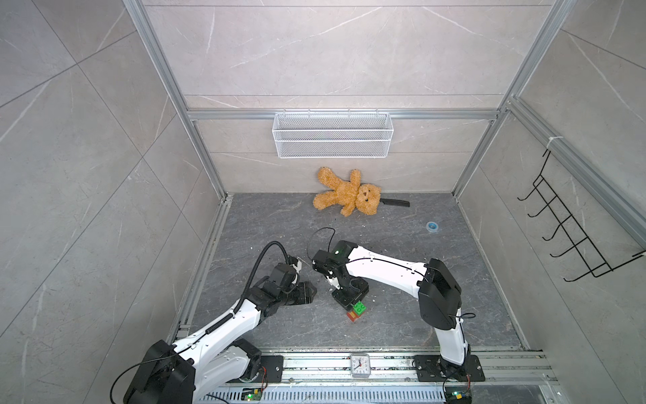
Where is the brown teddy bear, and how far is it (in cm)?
(352, 196), 113.6 cm
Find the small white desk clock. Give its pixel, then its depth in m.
(360, 366), 0.745 m
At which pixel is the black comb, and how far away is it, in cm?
(405, 203), 119.9 cm
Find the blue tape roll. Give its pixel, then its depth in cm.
(431, 226), 110.1 cm
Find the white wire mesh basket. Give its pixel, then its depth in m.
(375, 136), 0.907 m
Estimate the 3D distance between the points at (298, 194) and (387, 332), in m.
0.734
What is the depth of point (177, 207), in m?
0.912
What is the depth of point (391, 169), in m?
1.155
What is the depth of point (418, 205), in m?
1.192
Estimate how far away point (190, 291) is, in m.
0.965
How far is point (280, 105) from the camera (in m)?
0.920
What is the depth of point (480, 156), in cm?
107.3
